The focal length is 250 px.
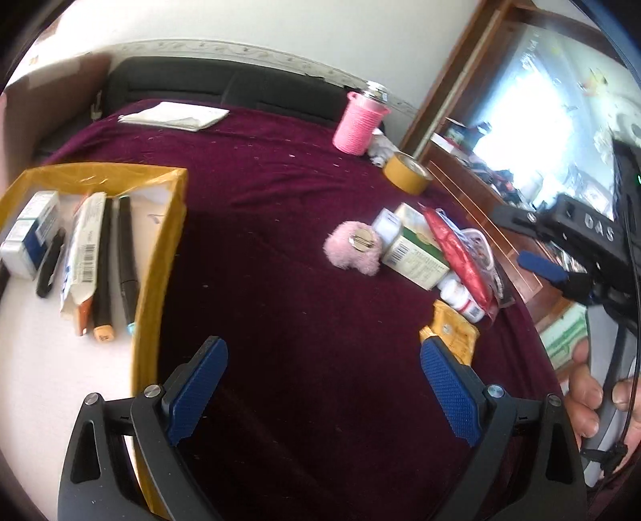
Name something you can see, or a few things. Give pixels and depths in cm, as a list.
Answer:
- yellow tray (156, 257): 12.4 cm
- yellow packet (453, 333): 19.7 cm

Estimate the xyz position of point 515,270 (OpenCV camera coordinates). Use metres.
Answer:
(0.813, -0.005, 0.793)

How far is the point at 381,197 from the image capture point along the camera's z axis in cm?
40.5

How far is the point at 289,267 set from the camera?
213 mm

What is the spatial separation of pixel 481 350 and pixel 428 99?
1.688 metres

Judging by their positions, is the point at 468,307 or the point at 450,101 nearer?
the point at 468,307

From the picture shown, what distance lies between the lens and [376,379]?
169mm

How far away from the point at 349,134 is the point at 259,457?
1.837 ft

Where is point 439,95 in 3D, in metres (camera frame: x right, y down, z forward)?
(0.796, -1.182, 1.196)

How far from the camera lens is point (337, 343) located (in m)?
0.179

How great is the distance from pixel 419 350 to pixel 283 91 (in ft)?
4.735

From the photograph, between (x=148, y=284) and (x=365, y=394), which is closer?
(x=148, y=284)

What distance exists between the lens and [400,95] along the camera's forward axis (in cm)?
140.0

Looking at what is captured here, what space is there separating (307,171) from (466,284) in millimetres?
276

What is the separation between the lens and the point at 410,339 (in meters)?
0.208

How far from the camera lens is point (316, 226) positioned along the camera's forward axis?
269 mm

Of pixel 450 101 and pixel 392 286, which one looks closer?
pixel 392 286

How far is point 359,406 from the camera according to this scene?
14.9 centimetres
